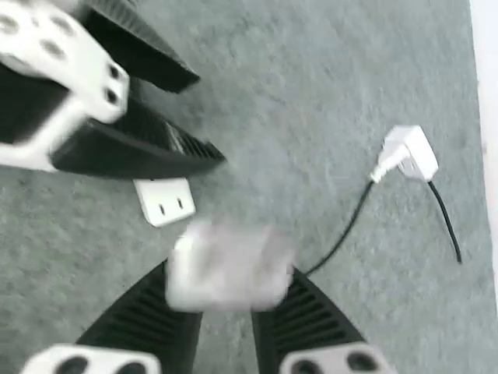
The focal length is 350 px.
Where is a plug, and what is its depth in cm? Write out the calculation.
Position in the image: (407, 149)
Edges: (380, 154), (433, 152)
Span in the image = sqrt((433 - 380)^2 + (154 - 152)^2) = 53 px
True span ≈ 4.5 cm
Depth = focal length * true span / span in the image = 350 * 4.5 / 53 = 29.7 cm
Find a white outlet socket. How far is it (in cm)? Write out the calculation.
Position in the image: (166, 200)
Edges: (140, 205), (190, 190)
Span in the image = sqrt((190 - 140)^2 + (205 - 190)^2) = 52 px
True span ≈ 3.1 cm
Depth = focal length * true span / span in the image = 350 * 3.1 / 52 = 20.9 cm
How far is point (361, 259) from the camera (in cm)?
32.3
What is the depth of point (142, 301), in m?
0.091
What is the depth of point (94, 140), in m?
0.110
